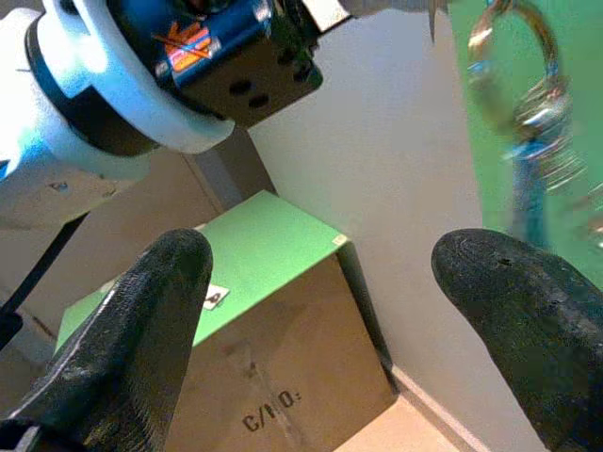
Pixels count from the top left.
Input: how far away is the surface at (80, 131) from the camera in this shot
Measure in cm.
Output: 11.4 cm
Input: Identify the one closer to the camera: the surface at (26, 40) or the surface at (311, 266).
Output: The surface at (26, 40)
Input: which is nearer, the surface at (57, 208) or the surface at (328, 227)
Output: The surface at (57, 208)
Input: Estimate the real-world distance between the surface at (57, 208) and the surface at (80, 131). Measure in cm.
Output: 3.8 cm
Input: Measure how far the surface at (345, 262) and the surface at (26, 40) are from each other. Measure in cm.
Output: 72.7 cm
Input: Please report the distance between the lens and the surface at (161, 302). Measure in cm.
Output: 7.0 cm
